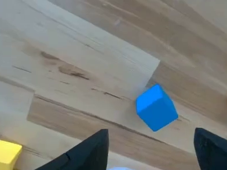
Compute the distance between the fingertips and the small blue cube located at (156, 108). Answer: 7.0 centimetres
